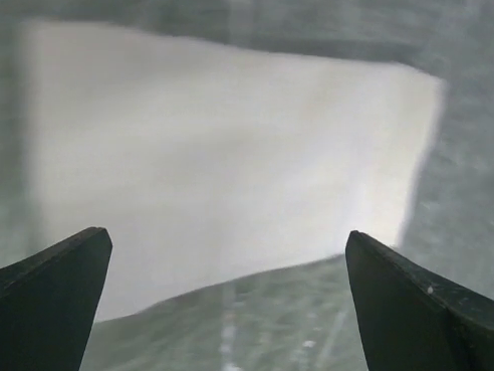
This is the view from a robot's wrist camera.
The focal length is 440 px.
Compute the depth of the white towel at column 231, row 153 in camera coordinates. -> Somewhere near 29.6 centimetres.
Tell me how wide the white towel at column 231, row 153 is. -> Maybe 16.6 centimetres.
